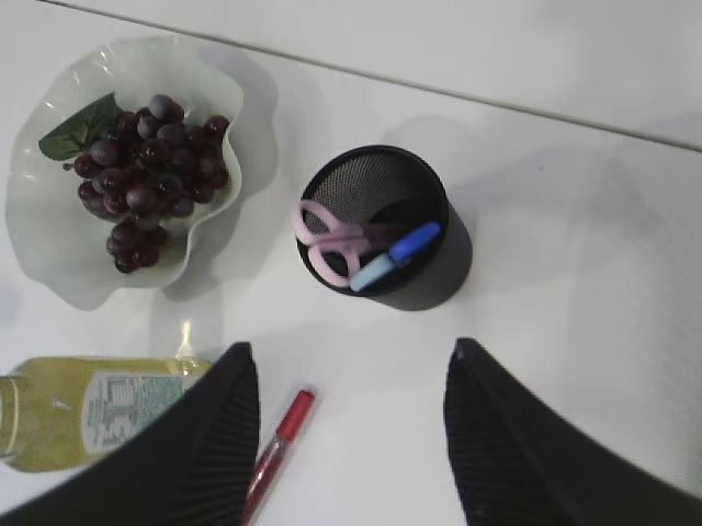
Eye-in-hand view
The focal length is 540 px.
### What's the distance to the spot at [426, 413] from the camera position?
13.7 inches

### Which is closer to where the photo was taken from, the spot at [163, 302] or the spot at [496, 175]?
the spot at [496, 175]

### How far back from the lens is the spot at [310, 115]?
16.9 inches

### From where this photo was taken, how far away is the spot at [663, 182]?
12.9 inches

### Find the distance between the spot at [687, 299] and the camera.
12.2 inches

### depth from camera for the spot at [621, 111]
13.6 inches

